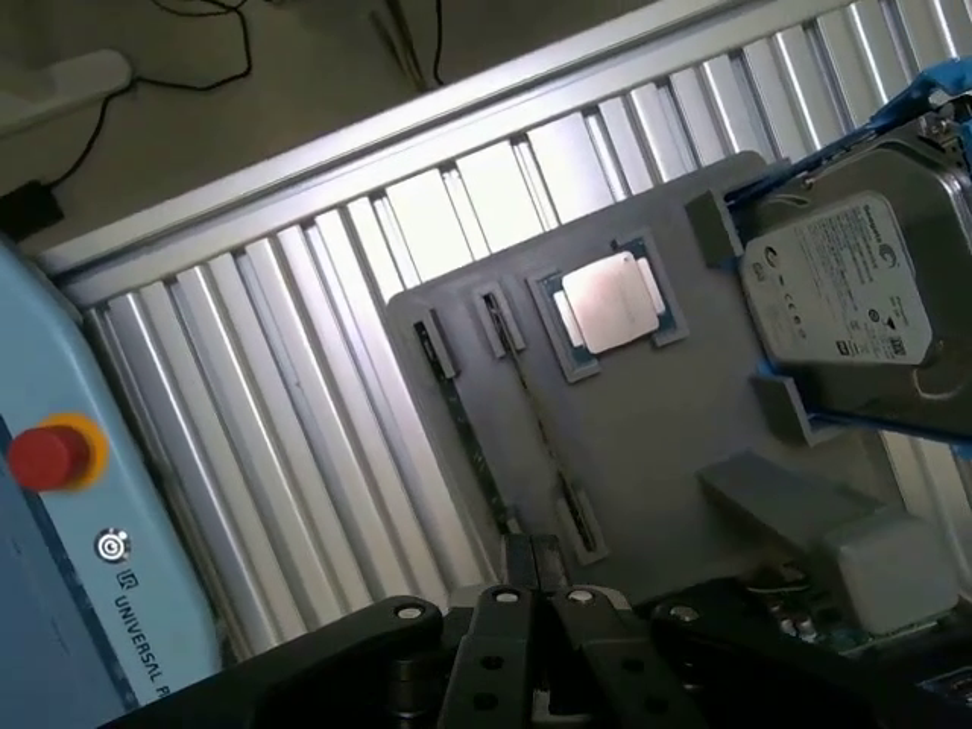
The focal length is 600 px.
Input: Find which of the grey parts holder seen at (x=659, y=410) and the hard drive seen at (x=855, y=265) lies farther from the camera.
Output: grey parts holder
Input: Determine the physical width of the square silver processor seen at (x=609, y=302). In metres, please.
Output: 0.049
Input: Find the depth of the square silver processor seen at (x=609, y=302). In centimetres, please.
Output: 29.3
